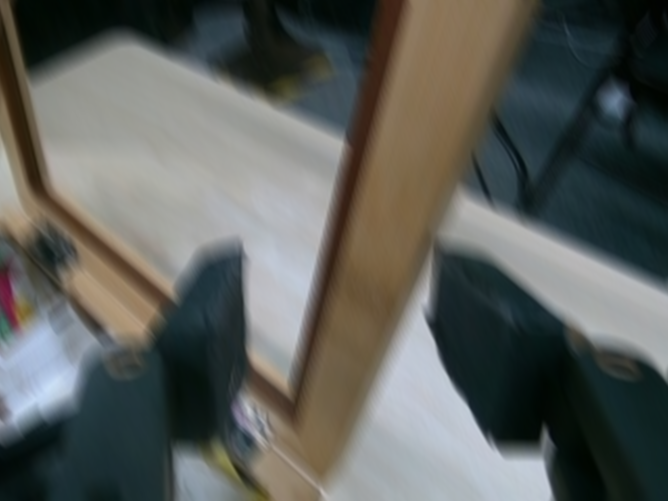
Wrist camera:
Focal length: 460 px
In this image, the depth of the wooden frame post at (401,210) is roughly 96 mm.
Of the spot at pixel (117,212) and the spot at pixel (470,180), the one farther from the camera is the spot at pixel (470,180).
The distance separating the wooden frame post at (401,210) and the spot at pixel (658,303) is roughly 280 mm.
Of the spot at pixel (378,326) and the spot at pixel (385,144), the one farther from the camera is the spot at pixel (378,326).
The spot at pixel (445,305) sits 91 mm from the camera.
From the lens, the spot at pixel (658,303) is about 299 mm away.
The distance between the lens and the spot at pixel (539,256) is 322 mm.
